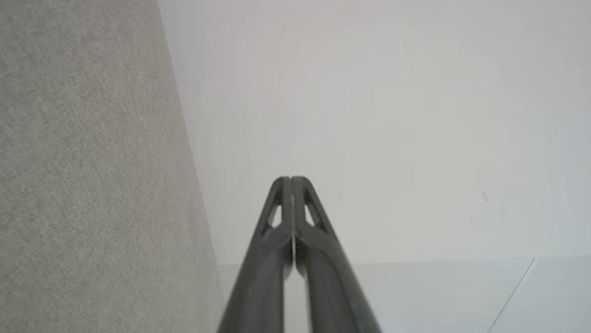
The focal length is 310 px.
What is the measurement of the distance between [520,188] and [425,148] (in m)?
0.226

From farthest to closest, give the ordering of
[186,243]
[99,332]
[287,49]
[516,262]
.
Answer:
1. [516,262]
2. [287,49]
3. [186,243]
4. [99,332]

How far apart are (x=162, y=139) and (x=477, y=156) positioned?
563 mm

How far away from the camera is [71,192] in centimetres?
19.6

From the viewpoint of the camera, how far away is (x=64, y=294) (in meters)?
0.195

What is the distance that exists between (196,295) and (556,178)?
0.696 m

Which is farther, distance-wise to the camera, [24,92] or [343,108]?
[343,108]

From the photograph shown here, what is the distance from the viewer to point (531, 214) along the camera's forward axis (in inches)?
26.66

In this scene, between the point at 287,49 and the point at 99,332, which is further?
the point at 287,49

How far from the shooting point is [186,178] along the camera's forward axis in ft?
1.389

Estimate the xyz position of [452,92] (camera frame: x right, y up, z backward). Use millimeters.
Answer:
(271, 129, -526)

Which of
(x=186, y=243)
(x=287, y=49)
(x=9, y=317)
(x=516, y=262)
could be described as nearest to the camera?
(x=9, y=317)

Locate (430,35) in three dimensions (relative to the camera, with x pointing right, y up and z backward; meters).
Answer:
(0.215, 0.209, -0.475)

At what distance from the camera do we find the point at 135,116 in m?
0.272

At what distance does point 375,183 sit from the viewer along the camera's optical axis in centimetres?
66.6

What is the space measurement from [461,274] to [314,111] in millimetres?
604

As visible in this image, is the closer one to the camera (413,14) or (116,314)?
(116,314)

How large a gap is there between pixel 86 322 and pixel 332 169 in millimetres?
502

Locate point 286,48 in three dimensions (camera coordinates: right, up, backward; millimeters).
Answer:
(-16, 204, -518)

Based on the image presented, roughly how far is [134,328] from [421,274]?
0.741 m

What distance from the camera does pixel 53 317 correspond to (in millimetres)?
186

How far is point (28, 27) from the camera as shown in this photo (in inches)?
6.23

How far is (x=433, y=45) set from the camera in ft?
1.587
